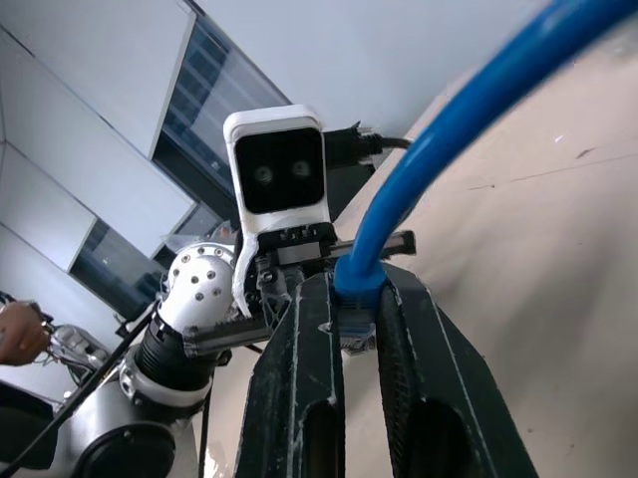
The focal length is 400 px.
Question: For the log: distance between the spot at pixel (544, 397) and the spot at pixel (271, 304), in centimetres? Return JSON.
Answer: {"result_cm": 12.9}

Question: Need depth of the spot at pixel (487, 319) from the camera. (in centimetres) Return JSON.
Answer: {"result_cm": 23.9}

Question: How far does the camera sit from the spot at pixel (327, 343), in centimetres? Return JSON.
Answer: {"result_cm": 6.7}

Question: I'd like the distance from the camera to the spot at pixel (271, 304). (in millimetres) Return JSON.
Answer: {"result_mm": 171}

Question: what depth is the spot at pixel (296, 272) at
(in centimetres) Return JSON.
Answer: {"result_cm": 18.1}

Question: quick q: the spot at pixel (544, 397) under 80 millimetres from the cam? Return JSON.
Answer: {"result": false}

